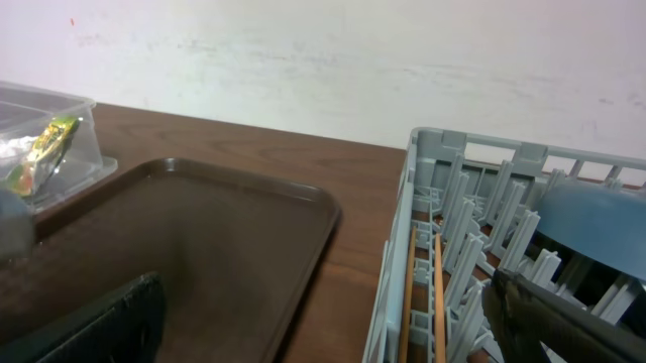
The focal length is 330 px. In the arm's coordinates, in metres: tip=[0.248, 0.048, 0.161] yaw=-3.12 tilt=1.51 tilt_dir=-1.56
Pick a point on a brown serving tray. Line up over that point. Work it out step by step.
Brown serving tray: pixel (223, 227)
Going straight down, the gripper lands: below the picture
Error right in the picture ≈ -0.107 m
Error up in the picture ≈ 0.241 m
Picture right, in the arm's axes = (cos(yaw), sin(yaw)) = (cos(-3.12), sin(-3.12)) = (-1.000, -0.022)
Picture up, in the arm's axes = (-sin(yaw), cos(yaw)) = (0.022, -1.000)
Move = error right × picture right + error up × picture up = -0.107 × (-1.000, -0.022) + 0.241 × (0.022, -1.000) = (0.112, -0.239) m
New position = tip + move = (0.248, 0.048) + (0.112, -0.239) = (0.360, -0.191) m
Length of the move = √(0.112² + (-0.239)²) = 0.264 m
Already lined up (within 0.02 m)? 0.264 ≥ 0.02, so no
